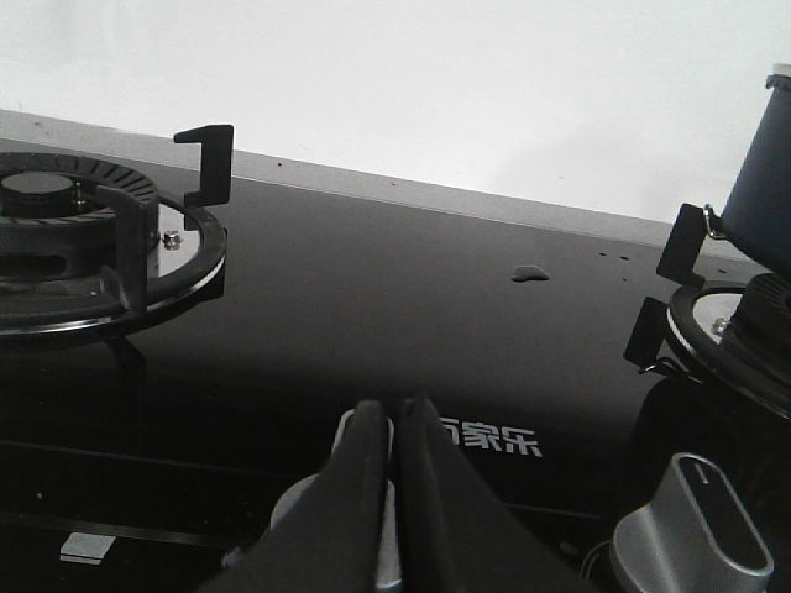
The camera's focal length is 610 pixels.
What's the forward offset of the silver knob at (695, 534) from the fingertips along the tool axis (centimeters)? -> about 3 centimeters
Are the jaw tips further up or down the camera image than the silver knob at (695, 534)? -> up
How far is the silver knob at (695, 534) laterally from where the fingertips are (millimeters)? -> 81 millimeters to the right
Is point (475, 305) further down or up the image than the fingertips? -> up
